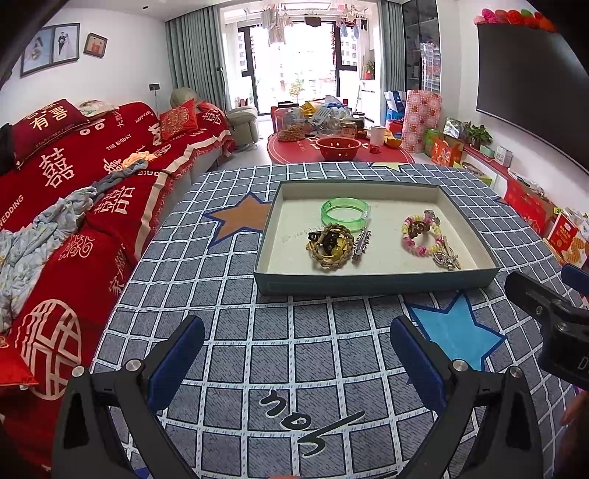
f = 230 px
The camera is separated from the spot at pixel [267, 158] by 216 centimeters.
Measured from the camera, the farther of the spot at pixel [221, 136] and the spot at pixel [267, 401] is the spot at pixel [221, 136].
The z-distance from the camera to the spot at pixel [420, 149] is 219 centimeters.
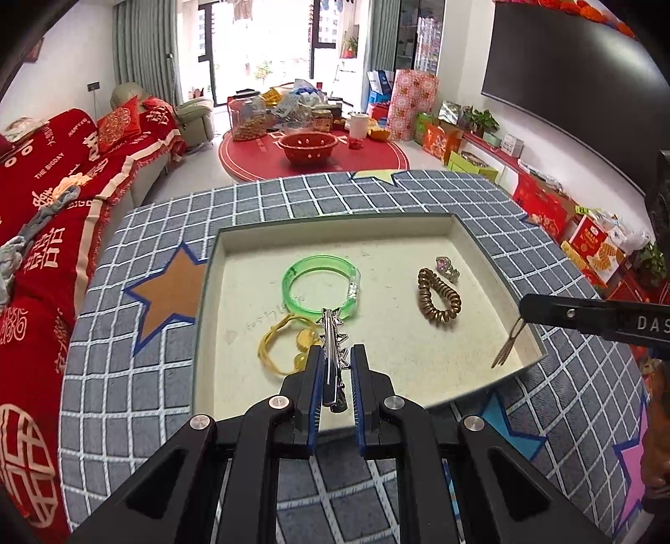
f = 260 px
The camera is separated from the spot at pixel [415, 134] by 220 centimeters.
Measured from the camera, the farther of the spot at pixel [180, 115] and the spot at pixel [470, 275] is the spot at pixel [180, 115].
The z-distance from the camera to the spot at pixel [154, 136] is 120 centimeters.
